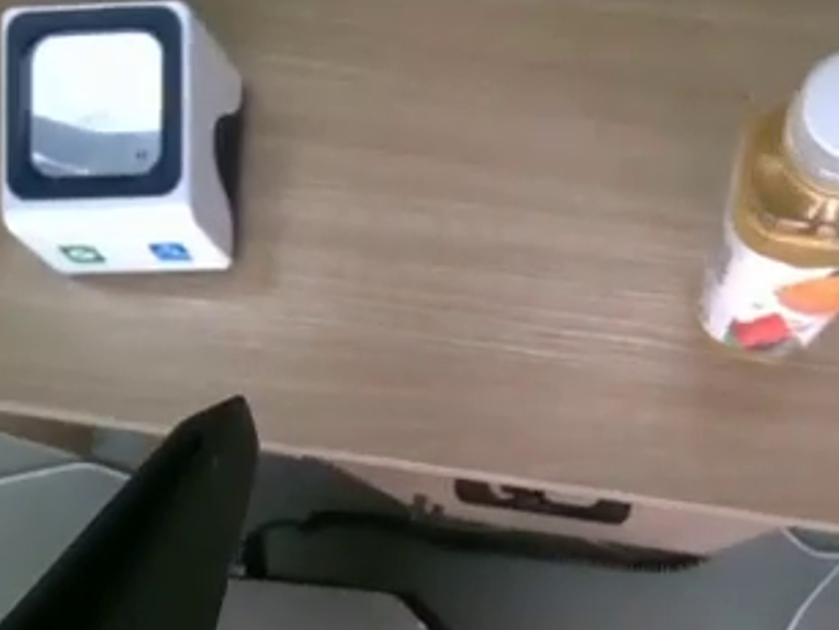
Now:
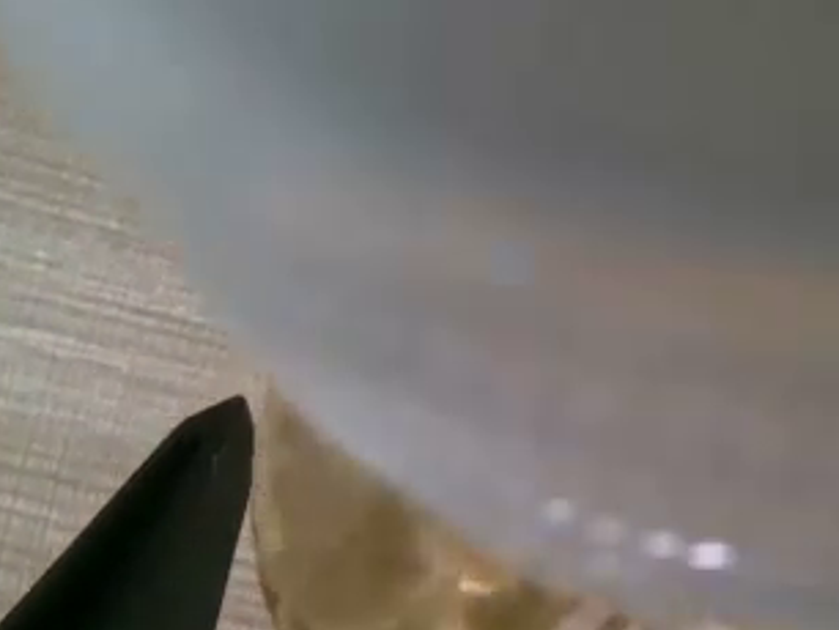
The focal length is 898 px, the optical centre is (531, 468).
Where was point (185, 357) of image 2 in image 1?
[521, 208]
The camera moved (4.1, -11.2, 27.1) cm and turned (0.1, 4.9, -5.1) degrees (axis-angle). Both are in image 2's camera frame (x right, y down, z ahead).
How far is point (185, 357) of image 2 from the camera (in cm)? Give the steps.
In image 1: (521, 208)
Lens distortion: small
With the camera's turn undone = (521, 208) rotated by (-0.1, -4.9, 5.1) degrees = (467, 206)
Disparity in x = 467 - 185 = 282 px
Pixels from centre = 467 - 531 = -64 px
Depth = (focal length * move right - pixels from centre * move ahead) / disparity = (898 * 4.1 - (-64) * 27.1) / 282 = (3681.8 - (-1734.4)) / 282 = 5416.2 / 282 = 19.2 cm
